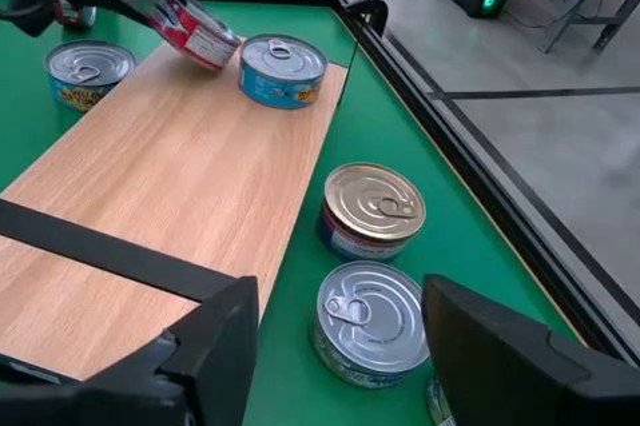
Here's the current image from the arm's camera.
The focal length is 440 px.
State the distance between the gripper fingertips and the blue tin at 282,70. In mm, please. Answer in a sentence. The fingertips are 340 mm from the blue tin at 282,70.
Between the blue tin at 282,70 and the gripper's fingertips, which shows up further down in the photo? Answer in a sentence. The gripper's fingertips are further down in the photo.
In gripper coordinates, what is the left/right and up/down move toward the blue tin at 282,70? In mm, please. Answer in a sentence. In the gripper frame, pointing the fingers straight at the blue tin at 282,70 calls for a shift of 22 mm left and 48 mm up.
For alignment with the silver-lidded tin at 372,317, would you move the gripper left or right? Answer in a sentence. Pretty sure it's right.
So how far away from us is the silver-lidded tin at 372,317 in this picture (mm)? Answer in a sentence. I'd say 304 mm.
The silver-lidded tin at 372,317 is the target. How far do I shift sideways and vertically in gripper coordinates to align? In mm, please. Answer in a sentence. To center the silver-lidded tin at 372,317 on the tool axis, the gripper moves 43 mm right and 111 mm down.
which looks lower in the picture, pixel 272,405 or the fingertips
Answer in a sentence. Pixel 272,405 is lower in the picture.
